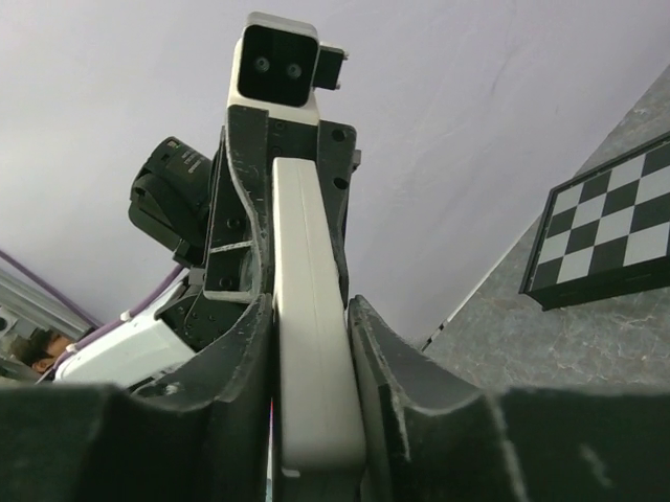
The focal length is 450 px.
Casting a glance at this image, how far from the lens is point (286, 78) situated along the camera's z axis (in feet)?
0.844

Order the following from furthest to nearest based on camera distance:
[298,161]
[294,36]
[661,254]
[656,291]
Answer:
[656,291] > [661,254] > [294,36] > [298,161]

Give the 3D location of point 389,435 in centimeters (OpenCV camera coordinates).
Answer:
(0.8, 2.6, 6.4)

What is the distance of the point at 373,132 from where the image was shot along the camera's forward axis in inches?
26.64

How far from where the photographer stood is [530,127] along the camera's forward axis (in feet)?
2.227

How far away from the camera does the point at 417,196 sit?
70.7cm

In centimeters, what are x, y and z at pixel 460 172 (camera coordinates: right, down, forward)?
(19.0, -12.0, 69.7)

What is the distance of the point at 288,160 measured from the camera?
20.7 centimetres

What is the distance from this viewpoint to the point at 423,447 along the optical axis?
2.02 inches

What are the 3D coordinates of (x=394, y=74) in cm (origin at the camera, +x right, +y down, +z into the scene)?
(8.4, -25.3, 65.3)

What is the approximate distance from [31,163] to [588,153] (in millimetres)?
852

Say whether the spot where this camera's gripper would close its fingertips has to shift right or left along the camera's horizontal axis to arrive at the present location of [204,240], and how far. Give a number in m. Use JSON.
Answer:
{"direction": "left", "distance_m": 0.086}

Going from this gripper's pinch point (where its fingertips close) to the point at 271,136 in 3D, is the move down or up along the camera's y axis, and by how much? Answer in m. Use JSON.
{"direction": "up", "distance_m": 0.079}

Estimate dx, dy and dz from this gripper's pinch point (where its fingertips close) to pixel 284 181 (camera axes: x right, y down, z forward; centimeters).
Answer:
(-1.4, -4.6, 4.0)

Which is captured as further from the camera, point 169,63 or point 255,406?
point 169,63

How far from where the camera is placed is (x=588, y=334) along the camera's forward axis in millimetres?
437

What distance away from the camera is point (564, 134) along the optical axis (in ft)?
2.238

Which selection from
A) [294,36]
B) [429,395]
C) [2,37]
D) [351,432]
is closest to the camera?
[429,395]

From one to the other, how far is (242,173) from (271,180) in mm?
14

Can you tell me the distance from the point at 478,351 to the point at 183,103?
538mm

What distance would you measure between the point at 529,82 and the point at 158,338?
605 mm

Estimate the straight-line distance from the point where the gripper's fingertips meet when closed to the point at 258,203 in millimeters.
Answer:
61

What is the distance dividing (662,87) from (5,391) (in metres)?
0.712

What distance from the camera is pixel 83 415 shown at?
0.032 metres

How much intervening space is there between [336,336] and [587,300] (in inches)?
16.78

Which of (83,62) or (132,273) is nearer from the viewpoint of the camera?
(83,62)

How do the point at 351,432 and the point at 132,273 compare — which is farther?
the point at 132,273
